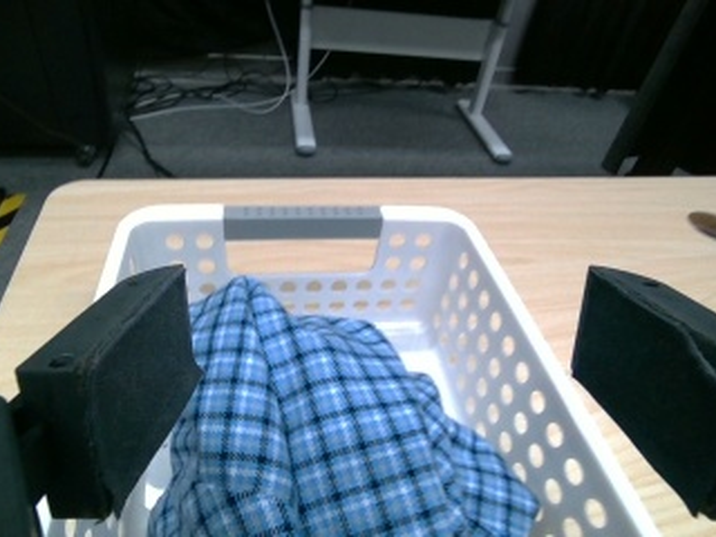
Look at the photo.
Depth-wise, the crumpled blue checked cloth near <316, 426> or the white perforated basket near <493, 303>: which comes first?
Going with the crumpled blue checked cloth.
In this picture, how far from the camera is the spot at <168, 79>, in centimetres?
203.5 centimetres.
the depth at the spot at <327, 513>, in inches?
It's 5.2 inches away.
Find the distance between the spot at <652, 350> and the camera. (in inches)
That's 3.1 inches.
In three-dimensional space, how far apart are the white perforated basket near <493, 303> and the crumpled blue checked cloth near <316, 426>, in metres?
Looks like 0.114 metres.
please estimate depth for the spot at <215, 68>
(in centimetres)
It's about 206.2 centimetres away.
